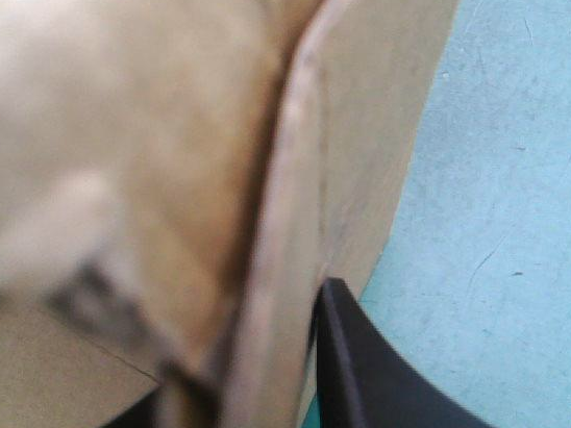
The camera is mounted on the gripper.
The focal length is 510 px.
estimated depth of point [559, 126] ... 23 centimetres.
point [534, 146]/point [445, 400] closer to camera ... Point [445, 400].
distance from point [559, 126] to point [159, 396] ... 22 centimetres.
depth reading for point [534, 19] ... 25 centimetres.
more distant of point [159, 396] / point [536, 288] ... Point [536, 288].
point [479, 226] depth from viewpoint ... 22 centimetres.
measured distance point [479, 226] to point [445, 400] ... 16 centimetres.
